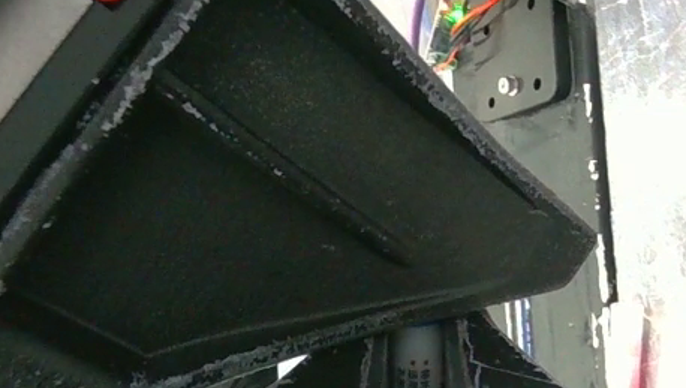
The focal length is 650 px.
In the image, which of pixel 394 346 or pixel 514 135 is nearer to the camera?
pixel 394 346

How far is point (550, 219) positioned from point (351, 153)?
0.04 metres

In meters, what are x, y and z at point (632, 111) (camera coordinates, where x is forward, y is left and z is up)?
(0.259, -0.122, 0.035)

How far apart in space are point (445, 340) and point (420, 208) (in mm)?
21

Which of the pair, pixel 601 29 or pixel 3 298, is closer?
pixel 3 298

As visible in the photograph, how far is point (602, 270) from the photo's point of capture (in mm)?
276

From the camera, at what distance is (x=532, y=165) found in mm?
322

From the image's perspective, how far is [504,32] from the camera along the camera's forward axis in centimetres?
32.9

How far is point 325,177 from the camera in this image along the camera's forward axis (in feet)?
0.30

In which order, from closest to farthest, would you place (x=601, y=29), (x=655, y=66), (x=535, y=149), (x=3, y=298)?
(x=3, y=298)
(x=655, y=66)
(x=601, y=29)
(x=535, y=149)

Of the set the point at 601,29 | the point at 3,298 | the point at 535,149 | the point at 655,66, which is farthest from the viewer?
the point at 535,149

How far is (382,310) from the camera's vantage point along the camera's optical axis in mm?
103

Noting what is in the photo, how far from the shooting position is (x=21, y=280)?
0.267ft

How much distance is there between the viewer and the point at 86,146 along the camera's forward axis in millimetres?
74

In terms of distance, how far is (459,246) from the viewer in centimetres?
10.4

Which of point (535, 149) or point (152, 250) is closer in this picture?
point (152, 250)

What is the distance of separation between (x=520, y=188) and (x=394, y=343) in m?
0.03

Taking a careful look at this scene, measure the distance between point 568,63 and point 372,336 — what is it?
232mm

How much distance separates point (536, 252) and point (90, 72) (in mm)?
76

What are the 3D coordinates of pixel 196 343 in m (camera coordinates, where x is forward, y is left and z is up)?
(0.093, 0.020, -0.021)

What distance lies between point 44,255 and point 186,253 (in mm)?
16

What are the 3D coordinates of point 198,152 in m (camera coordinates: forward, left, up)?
(0.085, 0.018, 0.005)

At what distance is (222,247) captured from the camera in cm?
9.0
